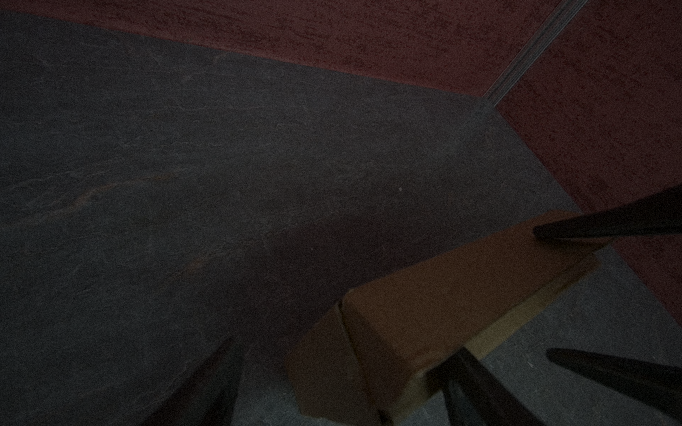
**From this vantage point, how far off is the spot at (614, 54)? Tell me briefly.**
About 500 millimetres from the camera.

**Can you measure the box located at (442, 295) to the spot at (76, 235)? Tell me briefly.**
About 277 millimetres.

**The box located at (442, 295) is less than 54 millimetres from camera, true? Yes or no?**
no

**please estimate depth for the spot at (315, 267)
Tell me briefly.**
250 millimetres or so.

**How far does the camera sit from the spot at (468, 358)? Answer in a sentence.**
It's 78 millimetres away.

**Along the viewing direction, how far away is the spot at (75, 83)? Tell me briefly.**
271 millimetres, roughly.

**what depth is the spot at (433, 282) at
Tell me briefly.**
Close to 102 millimetres.

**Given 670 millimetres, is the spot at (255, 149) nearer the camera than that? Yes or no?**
yes

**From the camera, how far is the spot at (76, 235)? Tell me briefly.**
197 millimetres.

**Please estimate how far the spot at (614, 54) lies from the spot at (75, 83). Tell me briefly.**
~920 millimetres

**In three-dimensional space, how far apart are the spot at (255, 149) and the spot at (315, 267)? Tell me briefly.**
163 millimetres or so.

